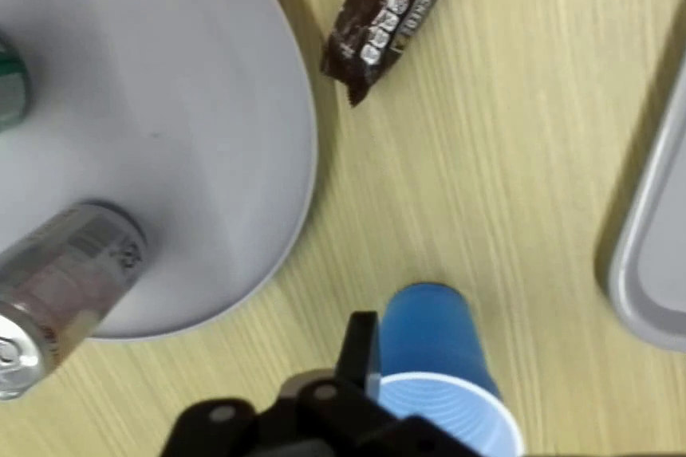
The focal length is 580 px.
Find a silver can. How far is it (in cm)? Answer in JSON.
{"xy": [67, 263], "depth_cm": 27.9}
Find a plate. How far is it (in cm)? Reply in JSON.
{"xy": [230, 168], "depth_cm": 32.3}
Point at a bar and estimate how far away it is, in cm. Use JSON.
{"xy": [381, 36], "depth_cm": 26.8}
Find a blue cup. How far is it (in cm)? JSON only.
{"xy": [428, 335], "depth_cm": 28.4}
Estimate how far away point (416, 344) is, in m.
0.277
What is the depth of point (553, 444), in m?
0.415
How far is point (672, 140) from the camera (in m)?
0.303
